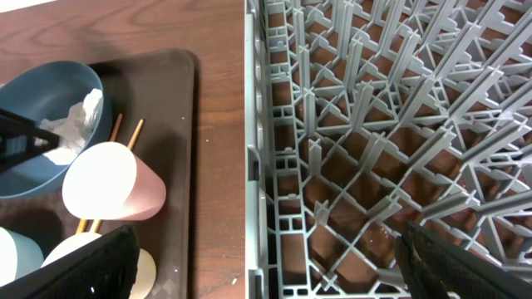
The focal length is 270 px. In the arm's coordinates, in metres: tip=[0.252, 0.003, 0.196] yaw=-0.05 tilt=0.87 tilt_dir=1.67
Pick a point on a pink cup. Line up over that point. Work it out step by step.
Pink cup: at (113, 188)
Spot straight below the gripper: (299, 263)
Gap right in the picture ≈ -0.164 m
Gap up in the picture ≈ 0.063 m
Picture right, in the arm's axes = (cos(yaw), sin(yaw)) = (cos(-0.05), sin(-0.05)) = (0.999, -0.050)
Picture up, in the arm's axes = (-sin(yaw), cos(yaw)) = (0.050, 0.999)
Move = gap right · picture right + gap up · picture up = -0.164 · (0.999, -0.050) + 0.063 · (0.050, 0.999) = (-0.161, 0.071) m
New position = tip + move = (0.252, 0.003) + (-0.161, 0.071) = (0.091, 0.074) m
Distance to move = √((-0.161)² + 0.071²) = 0.176 m
Lined up before the move (within 0.02 m)? 0.176 ≥ 0.02, so no
